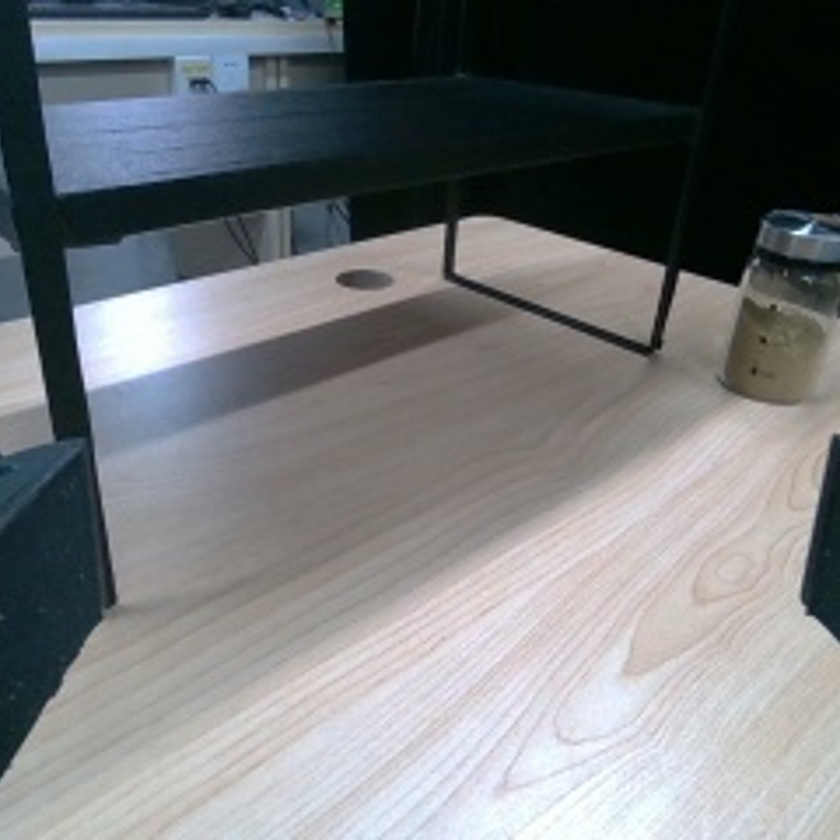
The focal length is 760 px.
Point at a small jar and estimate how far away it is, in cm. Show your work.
Pixel: (806, 246)
Opposite edges: (758, 396), (818, 216)
Span in pixels = sqrt((818 - 758)**2 + (396 - 216)**2) = 190 px
Physical span ~ 13.3 cm
Depth = focal length * physical span / span in pixels = 760 * 13.3 / 190 = 53.2 cm
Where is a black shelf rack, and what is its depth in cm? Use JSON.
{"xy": [85, 173], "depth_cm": 29.6}
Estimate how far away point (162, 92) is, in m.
1.70
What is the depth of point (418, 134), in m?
0.40
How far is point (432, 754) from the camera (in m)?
0.29
